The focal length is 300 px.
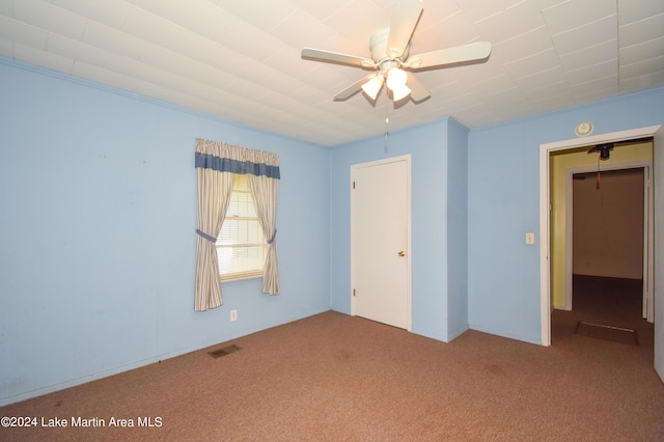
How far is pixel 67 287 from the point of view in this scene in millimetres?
2428

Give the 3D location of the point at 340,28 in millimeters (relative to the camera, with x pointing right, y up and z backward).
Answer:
(55, 1194, -1852)

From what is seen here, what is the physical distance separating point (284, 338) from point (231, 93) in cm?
268

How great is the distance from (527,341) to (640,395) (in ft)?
3.51

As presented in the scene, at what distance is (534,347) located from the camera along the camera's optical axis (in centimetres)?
320

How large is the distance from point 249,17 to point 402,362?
3.04 metres

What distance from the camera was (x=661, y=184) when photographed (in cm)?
257

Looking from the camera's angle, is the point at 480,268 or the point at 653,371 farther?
the point at 480,268

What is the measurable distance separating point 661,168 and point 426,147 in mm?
2016

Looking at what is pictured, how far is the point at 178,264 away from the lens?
3.06m

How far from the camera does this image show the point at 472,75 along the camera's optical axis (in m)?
2.43

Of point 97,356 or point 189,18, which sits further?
point 97,356

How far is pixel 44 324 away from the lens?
2.33 m

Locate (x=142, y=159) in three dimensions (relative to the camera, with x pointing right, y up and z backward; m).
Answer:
(-1.80, 0.59, -2.83)

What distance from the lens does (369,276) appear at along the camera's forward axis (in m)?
4.16

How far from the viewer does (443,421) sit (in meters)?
2.02

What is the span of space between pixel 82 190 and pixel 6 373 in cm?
144

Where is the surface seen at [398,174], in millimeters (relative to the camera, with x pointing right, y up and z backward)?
(862, 595, -3844)

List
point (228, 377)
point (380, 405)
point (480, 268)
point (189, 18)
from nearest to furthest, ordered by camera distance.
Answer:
point (189, 18)
point (380, 405)
point (228, 377)
point (480, 268)

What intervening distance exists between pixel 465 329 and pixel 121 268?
383 cm

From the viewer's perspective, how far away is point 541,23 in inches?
71.8

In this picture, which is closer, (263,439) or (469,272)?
(263,439)

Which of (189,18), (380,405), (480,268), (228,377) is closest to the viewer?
(189,18)
